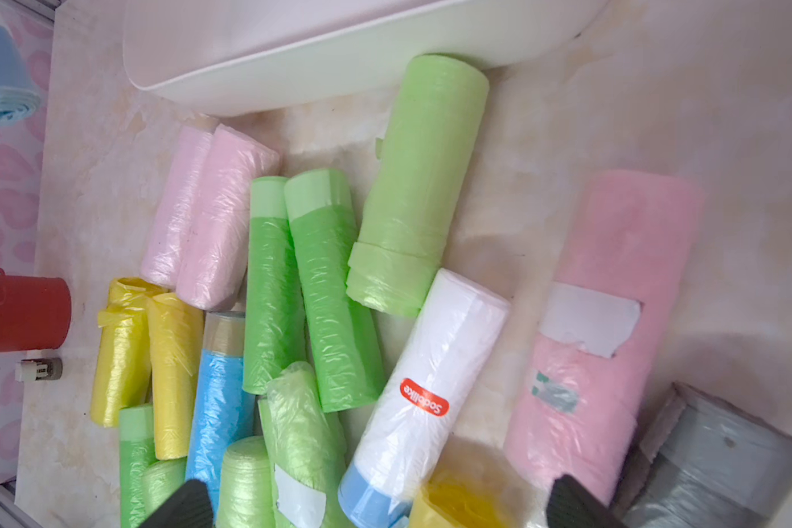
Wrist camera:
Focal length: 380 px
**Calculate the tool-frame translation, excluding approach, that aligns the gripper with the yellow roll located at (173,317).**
16.9 cm to the left, 8.1 cm down

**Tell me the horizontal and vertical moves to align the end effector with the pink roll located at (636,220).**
10.4 cm to the right, 4.1 cm up

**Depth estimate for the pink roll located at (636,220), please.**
15.2 cm

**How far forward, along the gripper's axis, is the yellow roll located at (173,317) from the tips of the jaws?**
21.2 cm

